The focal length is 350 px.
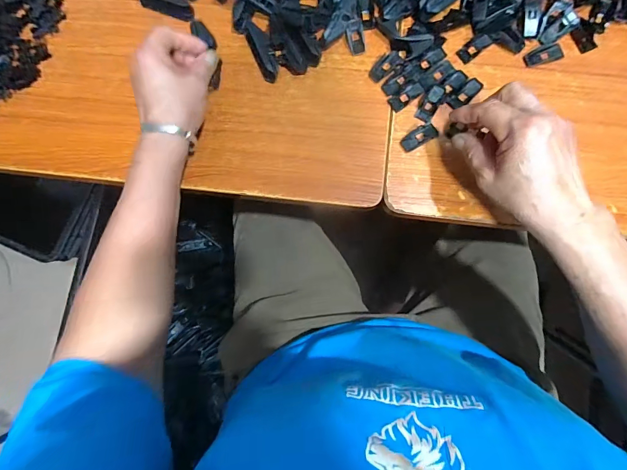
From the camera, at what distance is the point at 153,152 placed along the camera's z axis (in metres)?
0.315

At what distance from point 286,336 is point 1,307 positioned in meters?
1.058

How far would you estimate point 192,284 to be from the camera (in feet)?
2.431

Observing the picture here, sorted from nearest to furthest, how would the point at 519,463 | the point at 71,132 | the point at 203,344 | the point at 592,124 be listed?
the point at 519,463 → the point at 592,124 → the point at 71,132 → the point at 203,344

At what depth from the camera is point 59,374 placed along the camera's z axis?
27.1cm

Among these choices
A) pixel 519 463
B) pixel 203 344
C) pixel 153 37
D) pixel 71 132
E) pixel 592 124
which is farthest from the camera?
pixel 203 344

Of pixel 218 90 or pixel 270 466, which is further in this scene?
pixel 218 90

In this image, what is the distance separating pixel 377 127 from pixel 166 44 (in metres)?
0.234

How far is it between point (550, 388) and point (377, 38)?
479 millimetres

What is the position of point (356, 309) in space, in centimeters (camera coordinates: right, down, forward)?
(6.7, 11.2, 53.6)

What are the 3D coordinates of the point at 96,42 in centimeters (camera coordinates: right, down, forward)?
(-27.0, -24.1, 42.7)

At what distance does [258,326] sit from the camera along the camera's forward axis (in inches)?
18.26

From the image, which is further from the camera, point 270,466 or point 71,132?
point 71,132

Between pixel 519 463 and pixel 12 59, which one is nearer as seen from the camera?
pixel 519 463

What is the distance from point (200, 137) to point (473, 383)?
36.0 centimetres

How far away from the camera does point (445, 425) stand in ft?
0.751

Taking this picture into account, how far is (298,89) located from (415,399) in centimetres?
33.0

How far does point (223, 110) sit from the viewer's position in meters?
0.396

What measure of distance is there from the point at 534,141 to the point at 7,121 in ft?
1.867

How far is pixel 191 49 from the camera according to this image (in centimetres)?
36.6

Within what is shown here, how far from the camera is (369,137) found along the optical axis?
1.250 ft

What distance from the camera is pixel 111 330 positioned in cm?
28.4

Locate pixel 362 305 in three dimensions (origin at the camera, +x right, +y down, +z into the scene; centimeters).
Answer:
(7.6, 10.8, 54.6)
